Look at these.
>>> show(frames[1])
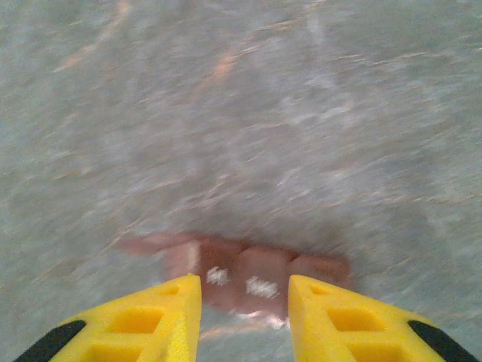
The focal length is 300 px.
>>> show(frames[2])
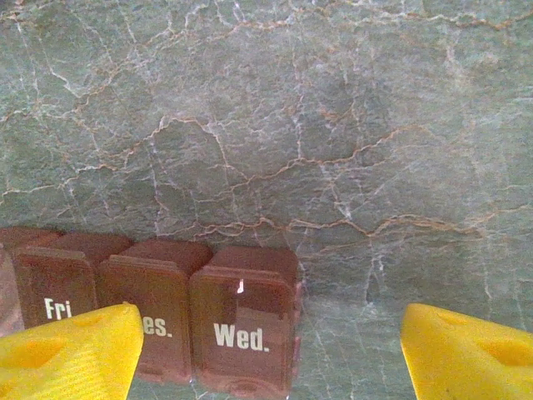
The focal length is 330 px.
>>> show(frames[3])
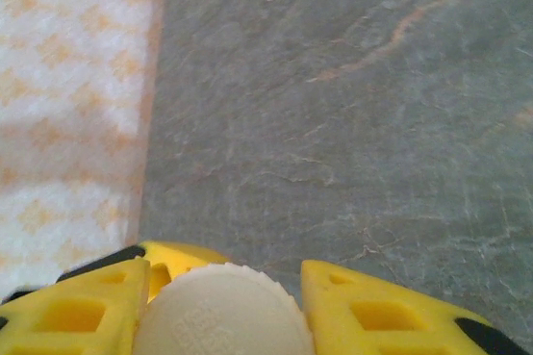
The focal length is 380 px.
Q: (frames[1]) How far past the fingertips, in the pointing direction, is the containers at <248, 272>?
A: 5.5 centimetres
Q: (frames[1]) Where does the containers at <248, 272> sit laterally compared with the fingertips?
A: right: 0.2 centimetres
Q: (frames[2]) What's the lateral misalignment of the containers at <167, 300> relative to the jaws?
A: left: 2.9 centimetres
